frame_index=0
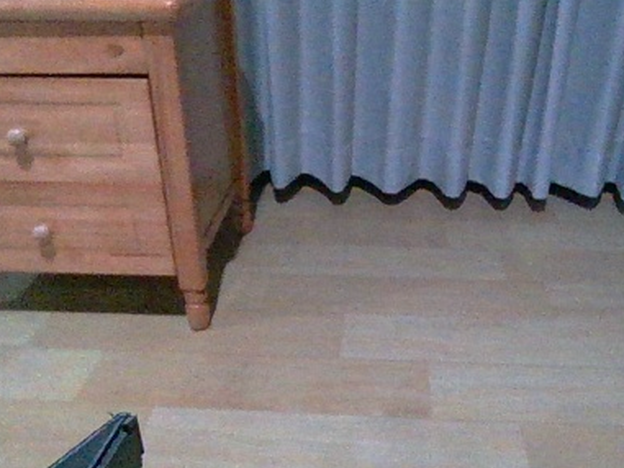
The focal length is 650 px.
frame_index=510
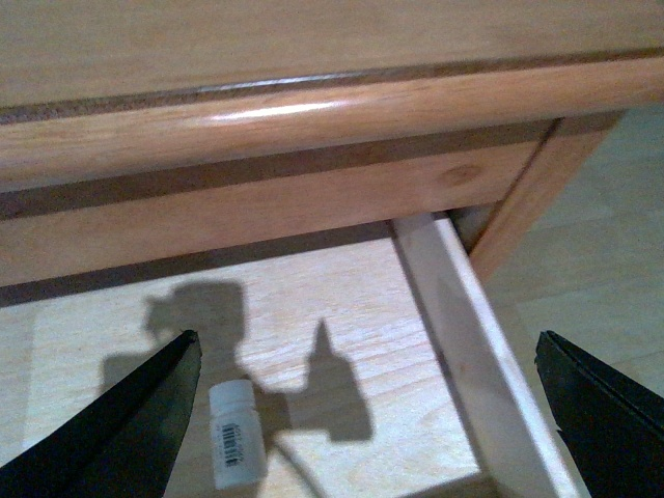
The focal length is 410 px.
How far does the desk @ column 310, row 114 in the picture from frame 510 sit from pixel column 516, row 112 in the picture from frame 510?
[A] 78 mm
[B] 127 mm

A

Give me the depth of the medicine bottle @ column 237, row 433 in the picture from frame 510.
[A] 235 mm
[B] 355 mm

A

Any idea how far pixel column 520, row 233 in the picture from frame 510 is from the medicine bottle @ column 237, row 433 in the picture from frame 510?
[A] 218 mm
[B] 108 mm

A

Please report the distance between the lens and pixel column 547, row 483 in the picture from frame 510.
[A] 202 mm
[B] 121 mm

A

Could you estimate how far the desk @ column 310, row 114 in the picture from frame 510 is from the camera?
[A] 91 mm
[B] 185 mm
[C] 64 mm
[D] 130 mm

D

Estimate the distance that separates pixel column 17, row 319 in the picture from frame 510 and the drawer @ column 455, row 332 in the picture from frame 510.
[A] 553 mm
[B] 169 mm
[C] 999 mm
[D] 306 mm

D

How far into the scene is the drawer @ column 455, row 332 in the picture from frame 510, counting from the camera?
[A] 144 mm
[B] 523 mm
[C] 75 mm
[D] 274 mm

D

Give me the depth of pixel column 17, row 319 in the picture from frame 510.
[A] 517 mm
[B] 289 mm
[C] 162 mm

B

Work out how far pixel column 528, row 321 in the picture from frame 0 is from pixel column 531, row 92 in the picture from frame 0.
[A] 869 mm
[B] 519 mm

B

